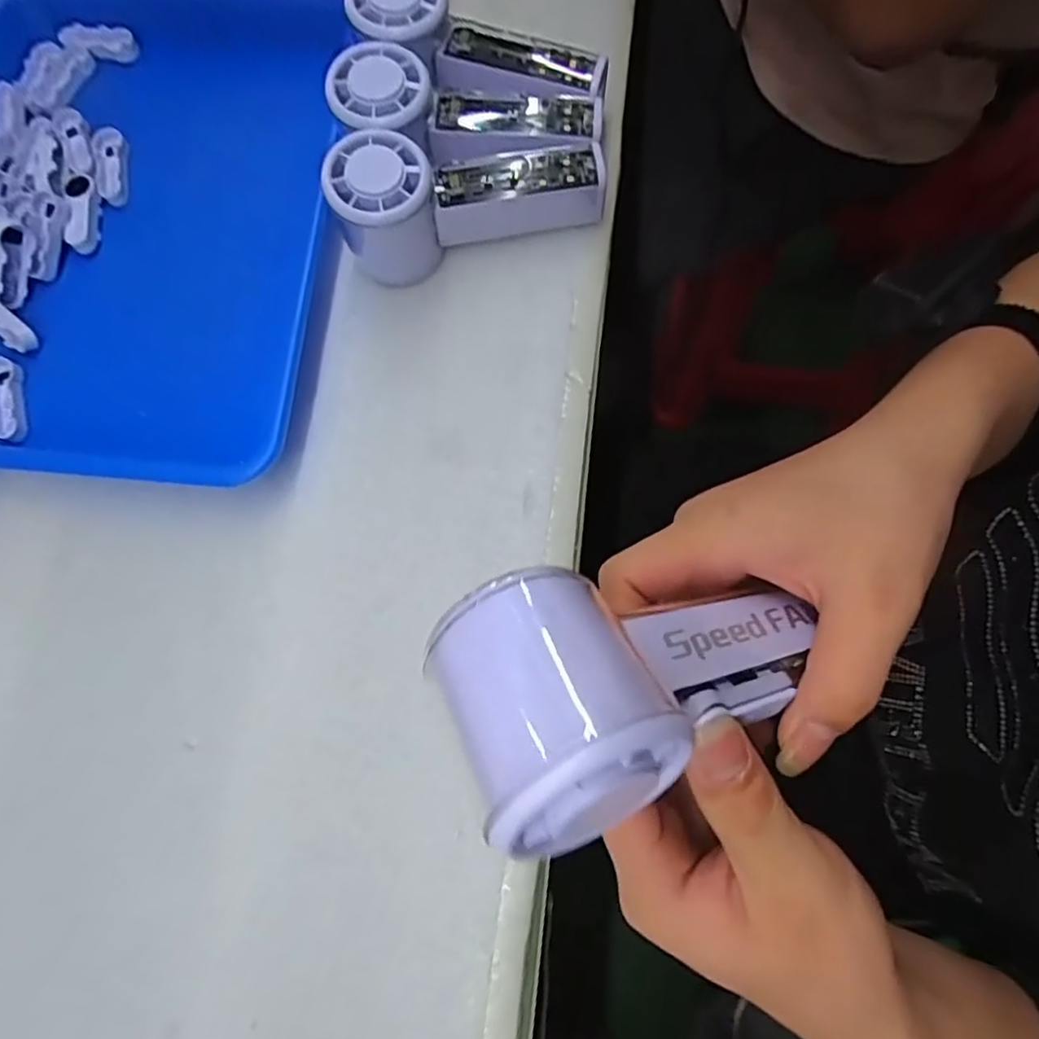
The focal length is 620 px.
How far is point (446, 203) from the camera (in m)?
0.334
